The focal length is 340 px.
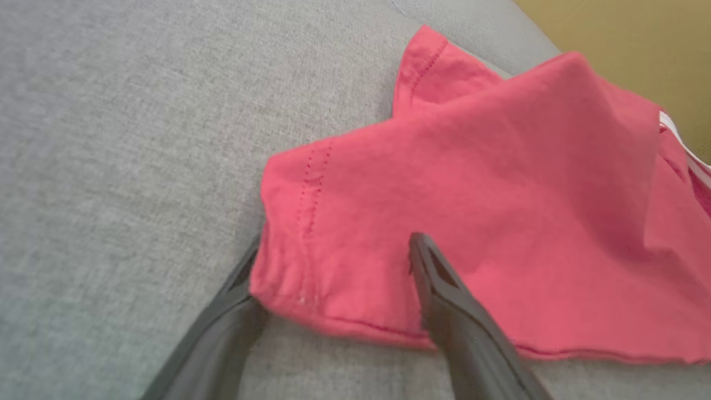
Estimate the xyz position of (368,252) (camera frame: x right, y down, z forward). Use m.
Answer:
(0.004, 0.017, 0.105)

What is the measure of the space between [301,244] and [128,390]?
5.1 cm

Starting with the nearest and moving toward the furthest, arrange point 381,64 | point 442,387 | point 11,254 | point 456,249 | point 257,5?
point 11,254 < point 442,387 < point 456,249 < point 257,5 < point 381,64

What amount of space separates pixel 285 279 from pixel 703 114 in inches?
33.03

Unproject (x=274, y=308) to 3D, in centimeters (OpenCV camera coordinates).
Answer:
(-2.0, 2.6, 8.0)

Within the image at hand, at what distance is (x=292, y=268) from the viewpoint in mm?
86

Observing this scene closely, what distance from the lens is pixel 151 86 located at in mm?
108

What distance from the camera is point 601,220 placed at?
0.531 feet

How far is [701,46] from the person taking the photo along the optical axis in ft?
2.101

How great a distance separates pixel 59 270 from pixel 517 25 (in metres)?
0.863

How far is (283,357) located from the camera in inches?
3.23

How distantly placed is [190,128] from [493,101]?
110 mm

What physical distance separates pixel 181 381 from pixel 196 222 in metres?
0.044

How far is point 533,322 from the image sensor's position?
0.392 ft

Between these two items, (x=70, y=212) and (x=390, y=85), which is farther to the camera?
(x=390, y=85)

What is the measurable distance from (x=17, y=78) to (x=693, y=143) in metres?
0.877

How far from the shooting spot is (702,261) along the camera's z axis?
18.1cm

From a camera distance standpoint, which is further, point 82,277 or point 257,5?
point 257,5

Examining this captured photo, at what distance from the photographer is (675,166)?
0.217 meters

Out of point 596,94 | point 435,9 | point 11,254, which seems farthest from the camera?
point 435,9

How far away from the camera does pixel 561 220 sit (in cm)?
15.4

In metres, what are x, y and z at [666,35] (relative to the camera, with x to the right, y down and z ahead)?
(0.647, -0.343, 0.712)

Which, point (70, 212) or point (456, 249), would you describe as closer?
point (70, 212)
